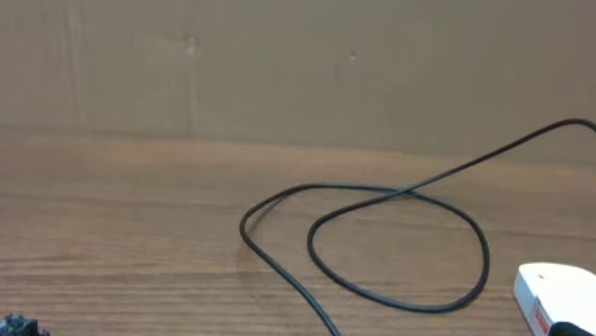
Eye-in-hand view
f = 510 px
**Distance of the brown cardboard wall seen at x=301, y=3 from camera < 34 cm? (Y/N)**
N.

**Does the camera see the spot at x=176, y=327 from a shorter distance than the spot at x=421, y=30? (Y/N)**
Y.

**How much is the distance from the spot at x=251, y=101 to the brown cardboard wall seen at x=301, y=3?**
13 cm.

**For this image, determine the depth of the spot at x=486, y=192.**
54 cm.

